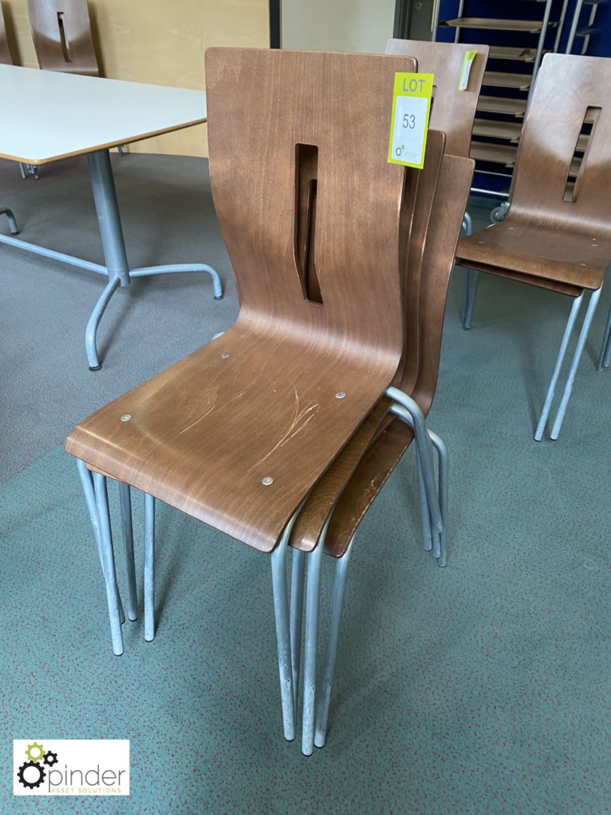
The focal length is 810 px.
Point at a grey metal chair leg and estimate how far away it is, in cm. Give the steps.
Position in the image: (284, 630)
Opposite edges: (288, 741), (300, 506)
Apparent size = √((300 − 288)² + (741 − 506)²) = 235 px
Physical size ≈ 30.2 cm
Distance = focal length × physical size ÷ apparent size = 810 × 30.2 ÷ 235 = 104.1 cm
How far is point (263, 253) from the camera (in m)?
1.224
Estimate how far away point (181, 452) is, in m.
1.056
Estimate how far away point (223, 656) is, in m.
1.331
